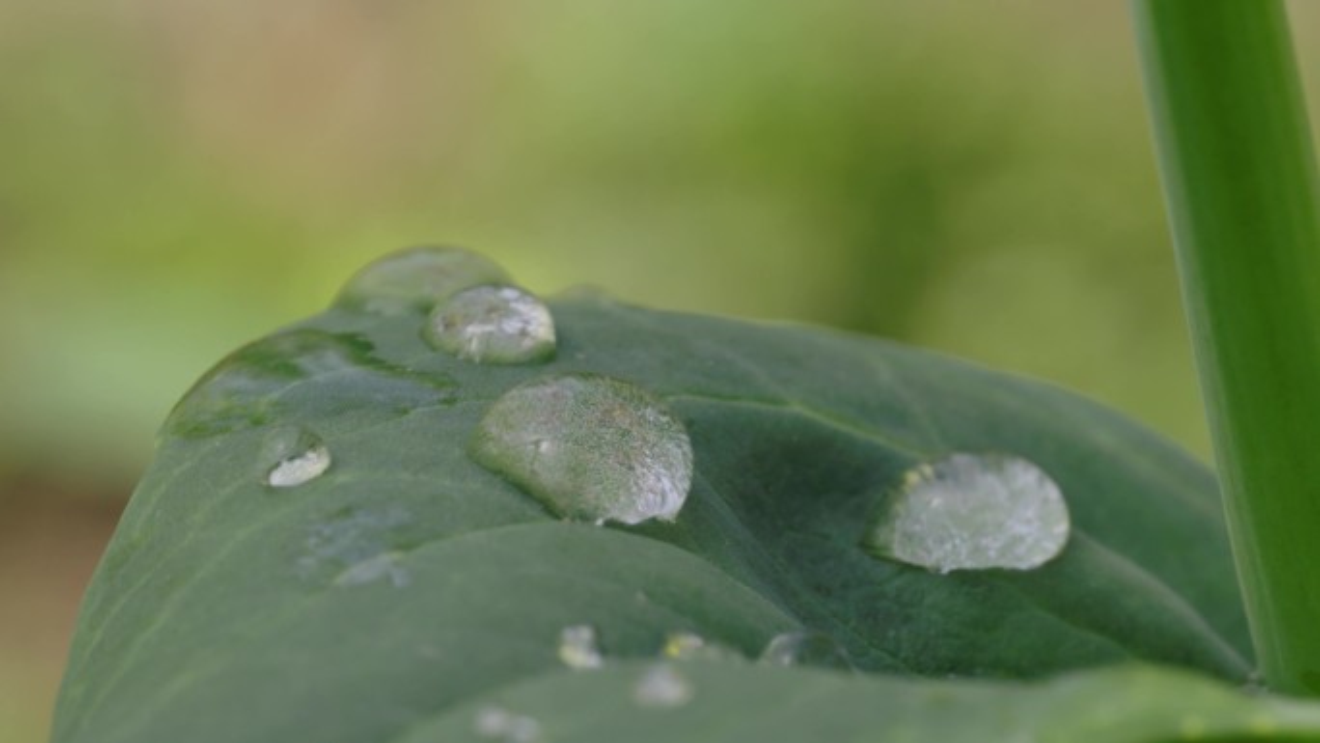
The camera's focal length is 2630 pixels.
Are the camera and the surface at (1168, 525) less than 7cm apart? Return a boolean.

False

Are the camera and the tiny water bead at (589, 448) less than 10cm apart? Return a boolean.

True

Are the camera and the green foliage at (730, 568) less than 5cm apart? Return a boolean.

False

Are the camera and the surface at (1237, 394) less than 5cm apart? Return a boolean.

False

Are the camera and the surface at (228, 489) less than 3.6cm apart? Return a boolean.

False

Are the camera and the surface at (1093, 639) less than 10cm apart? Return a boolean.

True

